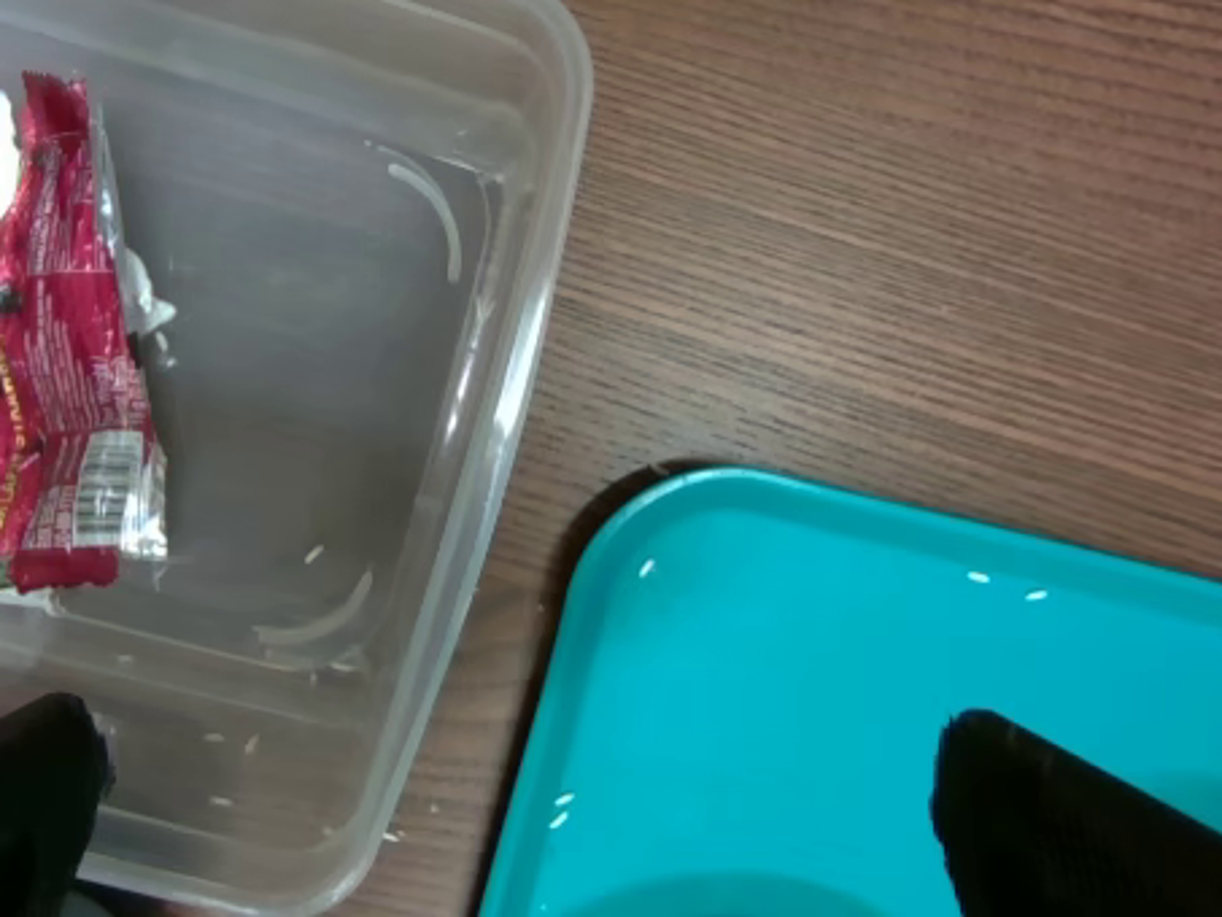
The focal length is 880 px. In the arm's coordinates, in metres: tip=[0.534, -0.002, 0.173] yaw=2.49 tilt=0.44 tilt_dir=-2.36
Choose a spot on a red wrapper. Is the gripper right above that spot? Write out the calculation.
Red wrapper: at (22, 457)
Where the gripper would land: (482, 530)
Offset right in the image ≈ -0.118 m
Offset up in the image ≈ 0.024 m
Image right, in the arm's axes = (cos(yaw), sin(yaw)) = (cos(2.49), sin(2.49)) = (-0.795, 0.606)
Image up, in the arm's axes = (-sin(yaw), cos(yaw)) = (-0.606, -0.795)
Move = offset right * image right + offset up * image up = -0.118 * (-0.795, 0.606) + 0.024 * (-0.606, -0.795) = (0.079, -0.091) m
Target = tip + move = (0.534, -0.002) + (0.079, -0.091) = (0.613, -0.093) m
Length of the move = sqrt(0.079^2 + (-0.091)^2) = 0.121 m
Lined up (within 0.02 m)? 0.121 >= 0.02, so no
